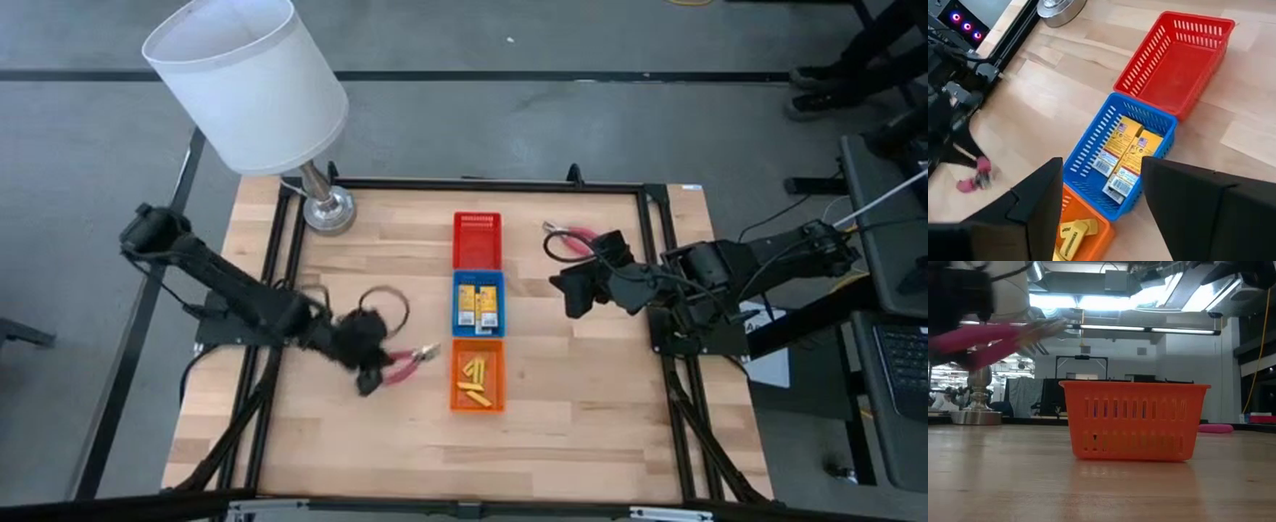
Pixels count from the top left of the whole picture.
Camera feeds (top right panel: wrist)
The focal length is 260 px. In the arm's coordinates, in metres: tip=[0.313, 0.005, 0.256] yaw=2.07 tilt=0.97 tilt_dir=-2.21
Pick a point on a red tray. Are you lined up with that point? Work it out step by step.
Red tray: pixel (1174, 54)
Going straight down, the gripper lands at: (1209, 230)
Offset right in the picture ≈ 0.004 m
Offset up in the picture ≈ 0.273 m
Picture right, in the arm's axes = (cos(yaw), sin(yaw)) = (cos(2.07), sin(2.07)) = (-0.479, 0.878)
Picture up, in the arm's axes = (-sin(yaw), cos(yaw)) = (-0.878, -0.479)
Move = offset right · picture right + offset up · picture up = 0.004 · (-0.479, 0.878) + 0.273 · (-0.878, -0.479) = (-0.242, -0.127) m
New position = tip + move = (0.313, 0.005) + (-0.242, -0.127) = (0.071, -0.122) m
Length of the move = √((-0.242)² + (-0.127)²) = 0.273 m
Lined up (within 0.02 m)? 0.273 ≥ 0.02, so no
